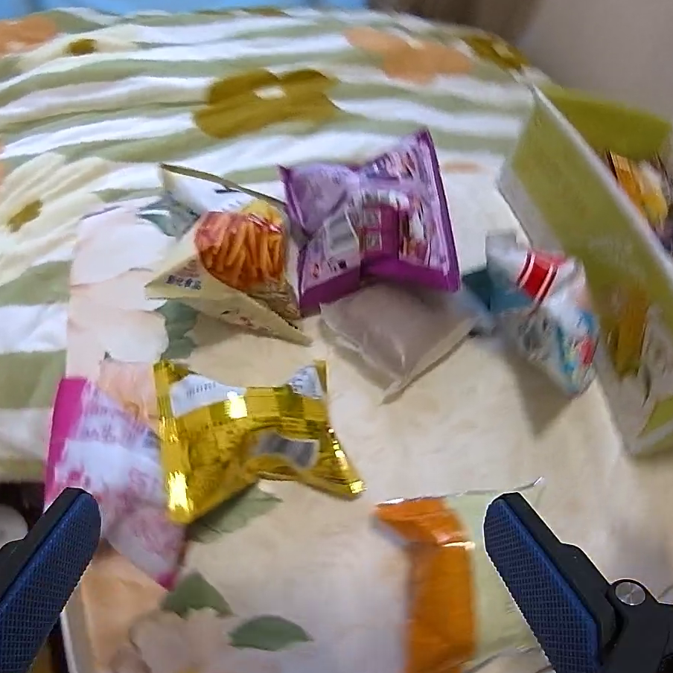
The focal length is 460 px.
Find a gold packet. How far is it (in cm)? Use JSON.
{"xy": [226, 438], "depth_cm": 22.4}
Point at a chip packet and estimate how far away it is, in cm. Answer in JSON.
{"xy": [466, 619], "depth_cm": 19.9}
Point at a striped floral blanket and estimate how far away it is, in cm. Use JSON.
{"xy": [11, 152], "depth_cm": 65.8}
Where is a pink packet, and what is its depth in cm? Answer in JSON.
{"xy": [375, 219], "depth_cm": 28.3}
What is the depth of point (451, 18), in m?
1.188
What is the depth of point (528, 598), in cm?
8.1
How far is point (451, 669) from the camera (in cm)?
20.5
